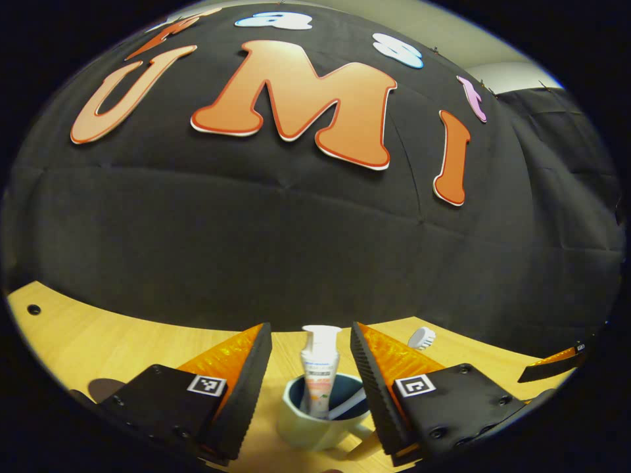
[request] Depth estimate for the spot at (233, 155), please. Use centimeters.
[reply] Relative to the camera, the spot at (233, 155) sits at a depth of 31.1 cm.
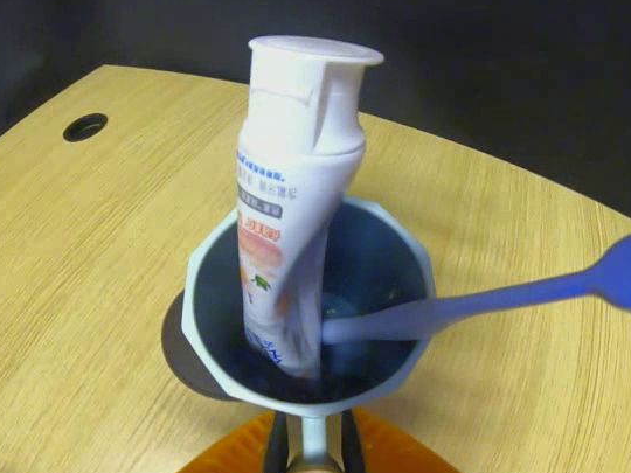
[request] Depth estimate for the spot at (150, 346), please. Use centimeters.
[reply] Relative to the camera, the spot at (150, 346) sits at a depth of 22.6 cm.
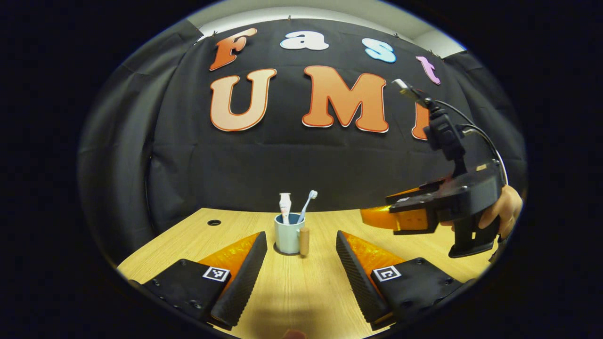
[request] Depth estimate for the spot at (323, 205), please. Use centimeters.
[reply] Relative to the camera, the spot at (323, 205) sits at a depth of 65.6 cm.
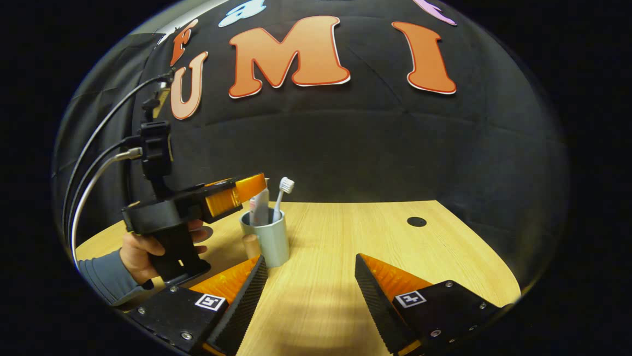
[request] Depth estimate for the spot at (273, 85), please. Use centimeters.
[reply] Relative to the camera, the spot at (273, 85) sits at a depth of 43.3 cm.
